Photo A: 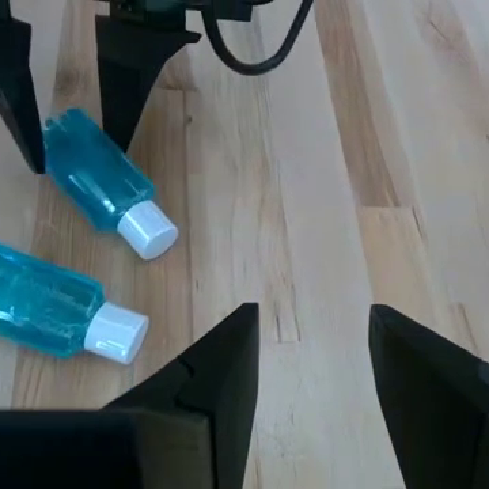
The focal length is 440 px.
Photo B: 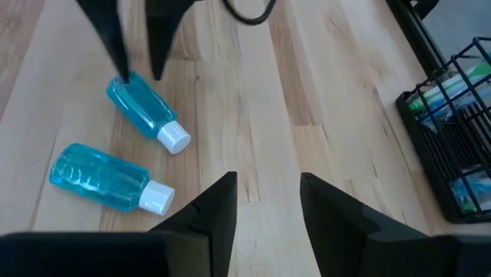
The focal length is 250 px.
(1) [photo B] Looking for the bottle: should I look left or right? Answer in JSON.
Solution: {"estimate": "left"}
